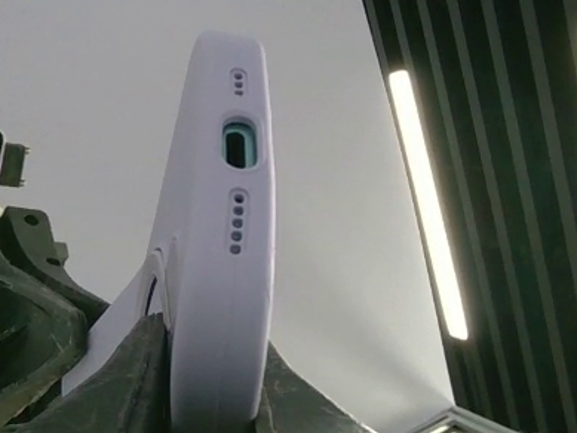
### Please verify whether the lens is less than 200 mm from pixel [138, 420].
Yes

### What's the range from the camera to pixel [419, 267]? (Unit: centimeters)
99.8 cm

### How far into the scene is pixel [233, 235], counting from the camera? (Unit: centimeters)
8.9 cm

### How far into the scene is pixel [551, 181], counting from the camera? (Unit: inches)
92.4 in

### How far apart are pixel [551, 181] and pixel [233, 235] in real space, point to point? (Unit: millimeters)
2439 mm

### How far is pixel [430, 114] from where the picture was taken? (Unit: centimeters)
267.7 cm

